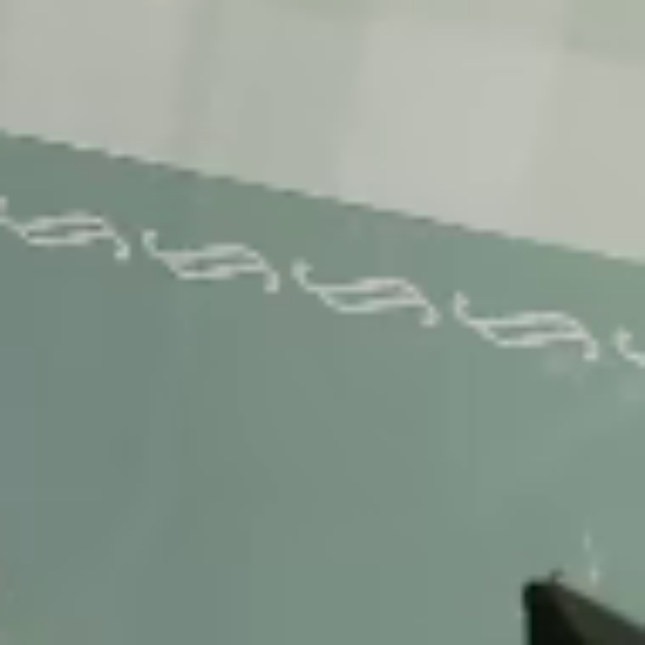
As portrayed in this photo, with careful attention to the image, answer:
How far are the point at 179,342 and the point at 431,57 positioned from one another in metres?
0.09

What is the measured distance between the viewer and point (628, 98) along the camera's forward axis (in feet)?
1.09

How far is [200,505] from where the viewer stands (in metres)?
0.36

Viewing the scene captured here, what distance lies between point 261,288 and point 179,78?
50 millimetres

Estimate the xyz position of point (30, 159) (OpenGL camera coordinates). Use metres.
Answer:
(-0.067, 0.037, -0.352)

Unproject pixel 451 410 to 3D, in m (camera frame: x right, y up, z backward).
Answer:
(0.029, -0.020, -0.351)

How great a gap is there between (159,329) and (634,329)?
106 mm

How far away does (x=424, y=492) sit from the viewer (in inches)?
14.00

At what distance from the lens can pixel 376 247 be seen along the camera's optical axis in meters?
0.35

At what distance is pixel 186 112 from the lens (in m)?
0.34

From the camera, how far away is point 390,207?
1.129 ft

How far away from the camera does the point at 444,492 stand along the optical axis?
355 mm

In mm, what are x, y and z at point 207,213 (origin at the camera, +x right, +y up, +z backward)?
(-26, 24, -349)

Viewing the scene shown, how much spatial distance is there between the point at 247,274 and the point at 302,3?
0.06 m

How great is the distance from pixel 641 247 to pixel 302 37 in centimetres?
8.6

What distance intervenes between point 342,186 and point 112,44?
60 mm

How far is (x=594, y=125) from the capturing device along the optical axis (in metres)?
0.34

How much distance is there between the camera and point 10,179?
35.3 cm
